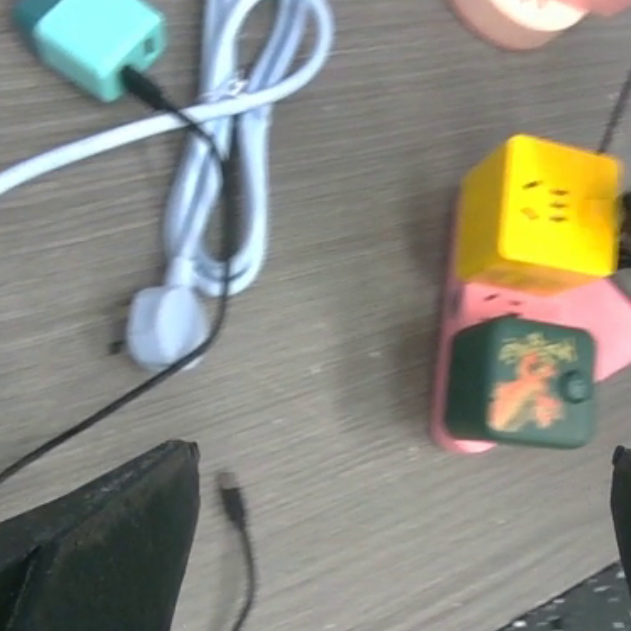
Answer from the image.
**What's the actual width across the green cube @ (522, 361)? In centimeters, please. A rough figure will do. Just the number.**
7

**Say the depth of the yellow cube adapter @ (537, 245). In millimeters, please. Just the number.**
333

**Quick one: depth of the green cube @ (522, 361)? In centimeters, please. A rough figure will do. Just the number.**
33

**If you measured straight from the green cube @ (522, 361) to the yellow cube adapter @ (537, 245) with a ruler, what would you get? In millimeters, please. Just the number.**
54

